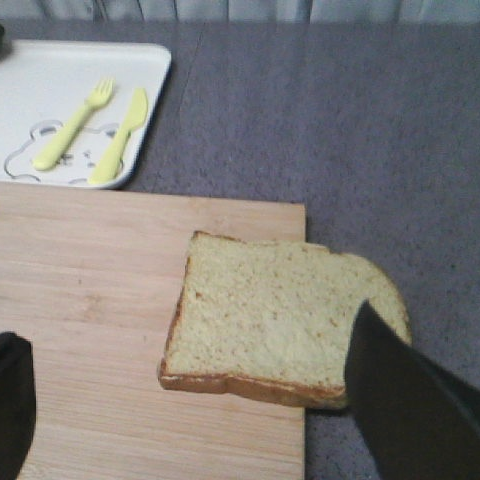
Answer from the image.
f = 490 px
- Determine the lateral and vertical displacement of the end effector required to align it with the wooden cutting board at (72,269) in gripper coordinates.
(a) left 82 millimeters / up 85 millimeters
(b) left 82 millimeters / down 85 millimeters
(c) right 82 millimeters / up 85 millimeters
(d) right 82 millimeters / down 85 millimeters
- b
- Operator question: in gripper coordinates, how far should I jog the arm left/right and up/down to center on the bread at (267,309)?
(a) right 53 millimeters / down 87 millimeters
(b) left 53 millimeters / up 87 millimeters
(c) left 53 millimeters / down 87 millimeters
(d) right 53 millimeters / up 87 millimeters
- a
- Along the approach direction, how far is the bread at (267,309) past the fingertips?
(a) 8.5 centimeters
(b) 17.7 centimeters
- b
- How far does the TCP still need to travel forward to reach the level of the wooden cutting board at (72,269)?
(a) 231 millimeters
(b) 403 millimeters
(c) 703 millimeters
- a
